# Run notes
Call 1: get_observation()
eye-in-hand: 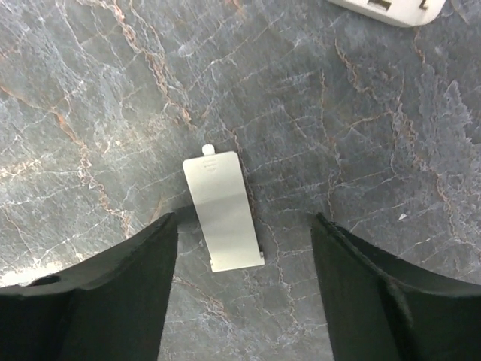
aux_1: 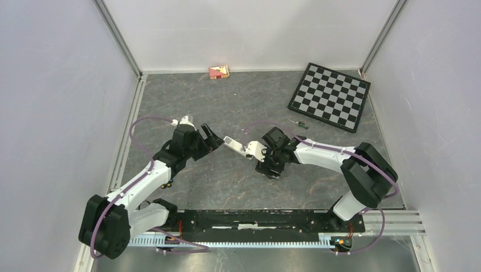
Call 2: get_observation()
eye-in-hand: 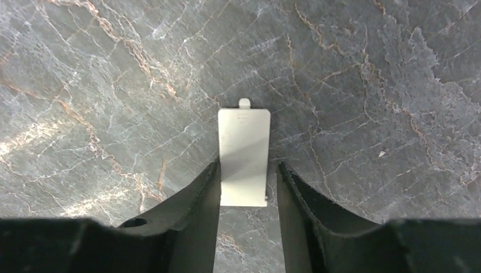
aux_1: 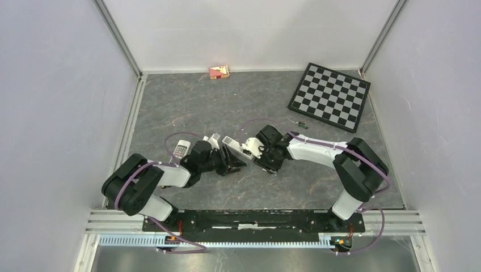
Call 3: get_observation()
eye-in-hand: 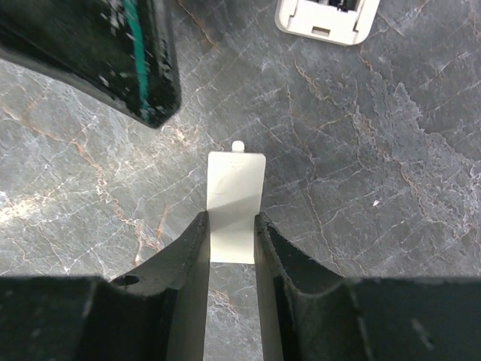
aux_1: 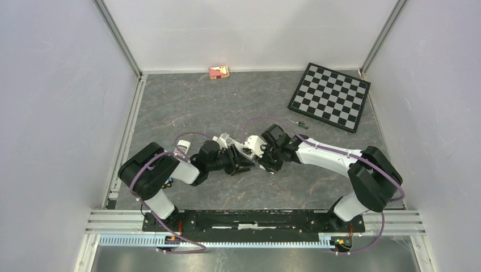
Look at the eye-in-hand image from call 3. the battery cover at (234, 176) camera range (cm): 14
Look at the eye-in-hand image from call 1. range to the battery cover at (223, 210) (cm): 15
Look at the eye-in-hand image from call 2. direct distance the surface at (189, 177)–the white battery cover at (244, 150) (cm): 4
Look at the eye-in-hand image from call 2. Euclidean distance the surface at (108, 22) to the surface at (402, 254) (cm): 12
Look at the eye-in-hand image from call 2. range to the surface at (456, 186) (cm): 15
